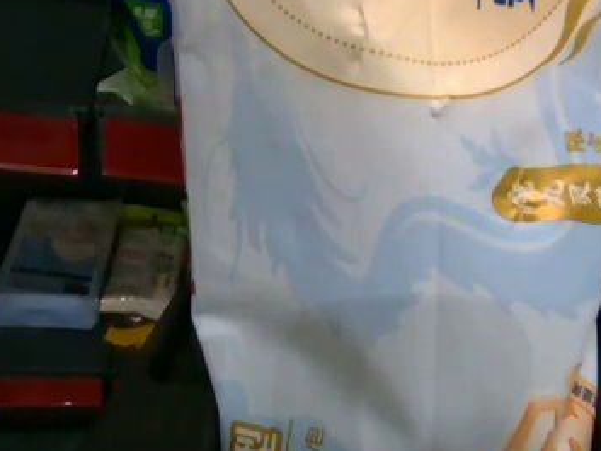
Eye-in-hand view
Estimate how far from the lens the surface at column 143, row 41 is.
344 mm.
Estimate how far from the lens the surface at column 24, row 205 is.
789 mm.
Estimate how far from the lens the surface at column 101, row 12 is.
473 mm.
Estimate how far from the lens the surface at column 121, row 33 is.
352 mm.
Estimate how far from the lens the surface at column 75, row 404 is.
704 mm.
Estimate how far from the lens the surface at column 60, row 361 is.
698 mm.
